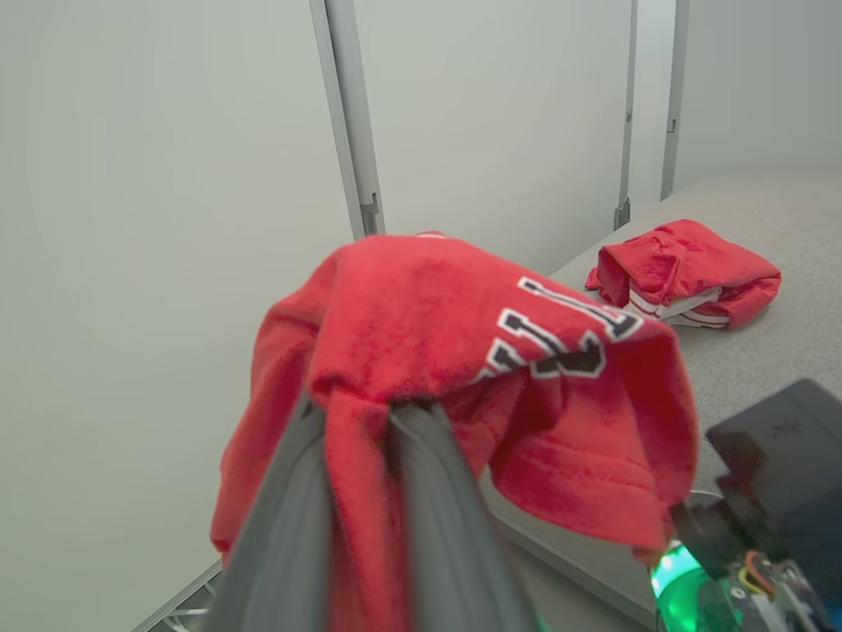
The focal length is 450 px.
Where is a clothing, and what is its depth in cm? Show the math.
Pixel: (678, 276)
Opposite edges: (610, 245), (765, 306)
Size in the image = sqrt((765 - 610)^2 + (306 - 245)^2) = 167 px
True size: about 16.2 cm
Distance from the camera = focal length * true size / size in the image = 450 * 16.2 / 167 = 43.7 cm
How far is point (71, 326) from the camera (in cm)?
46.2
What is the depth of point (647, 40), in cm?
126.9
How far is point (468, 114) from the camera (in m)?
0.847
